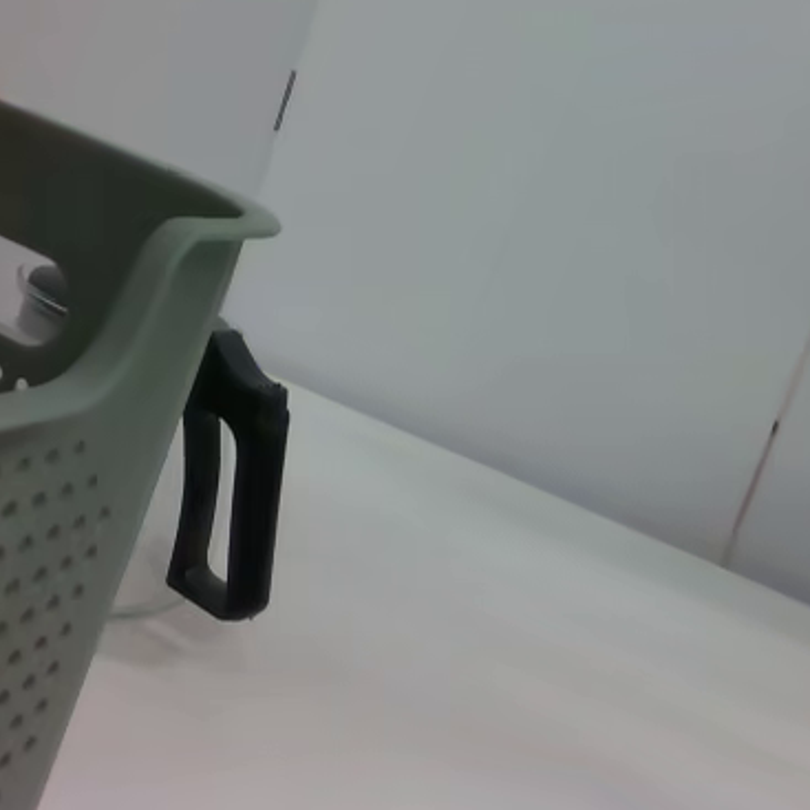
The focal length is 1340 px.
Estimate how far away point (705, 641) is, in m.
0.724
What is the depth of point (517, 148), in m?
0.908
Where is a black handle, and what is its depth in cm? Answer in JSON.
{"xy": [232, 391], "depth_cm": 50.1}
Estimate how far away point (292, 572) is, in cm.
63.0
